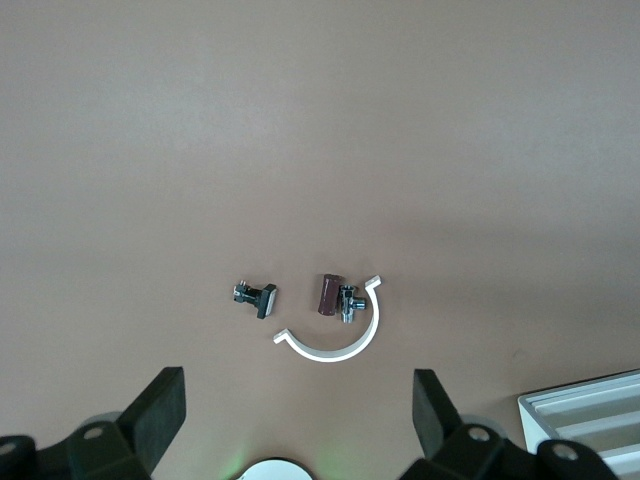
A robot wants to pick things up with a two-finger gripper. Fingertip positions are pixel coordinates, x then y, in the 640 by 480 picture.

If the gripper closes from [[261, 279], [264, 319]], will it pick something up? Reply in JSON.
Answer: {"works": true}

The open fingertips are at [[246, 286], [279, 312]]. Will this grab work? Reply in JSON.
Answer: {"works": false, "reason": "slips"}

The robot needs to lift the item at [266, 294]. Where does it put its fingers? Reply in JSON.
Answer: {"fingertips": [[231, 295], [280, 288]]}

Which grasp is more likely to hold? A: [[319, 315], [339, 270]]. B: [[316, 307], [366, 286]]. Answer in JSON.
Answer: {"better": "A", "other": "blocked"}

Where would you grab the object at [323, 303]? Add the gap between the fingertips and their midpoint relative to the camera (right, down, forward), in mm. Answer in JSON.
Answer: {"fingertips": [[315, 310], [359, 286]], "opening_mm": 81, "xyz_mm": [22, 87, 625]}

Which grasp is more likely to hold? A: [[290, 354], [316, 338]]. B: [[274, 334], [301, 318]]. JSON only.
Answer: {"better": "A", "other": "off_balance"}

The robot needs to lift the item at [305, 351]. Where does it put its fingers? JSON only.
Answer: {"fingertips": [[344, 335], [356, 360]]}

